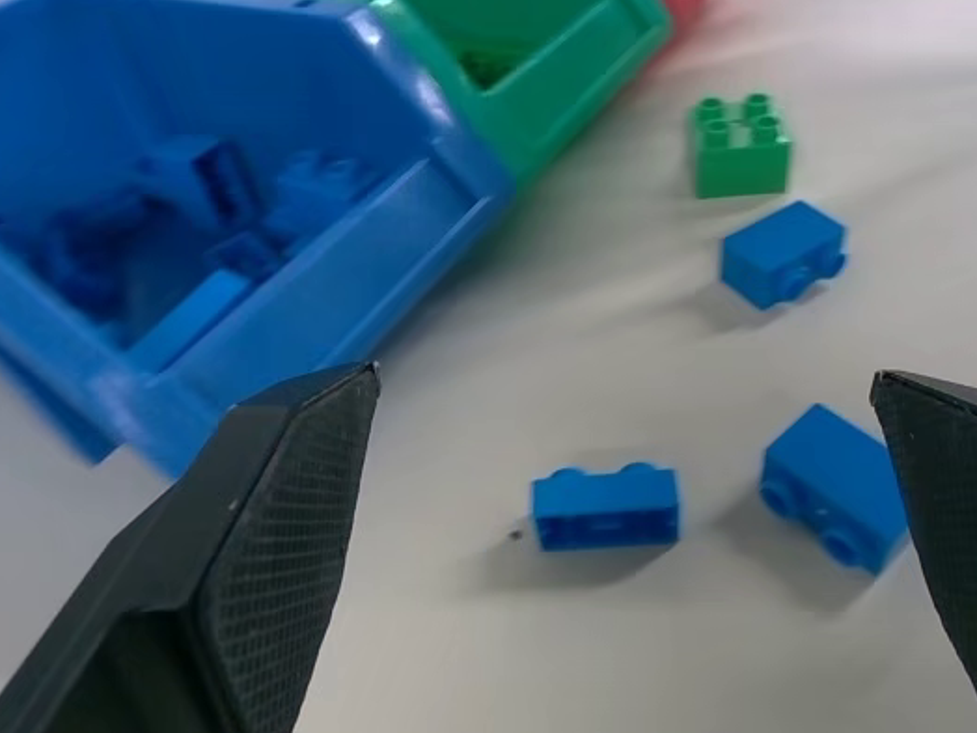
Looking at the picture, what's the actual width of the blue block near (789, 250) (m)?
0.026

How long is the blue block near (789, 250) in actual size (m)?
0.037

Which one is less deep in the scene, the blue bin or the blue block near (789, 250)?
blue block

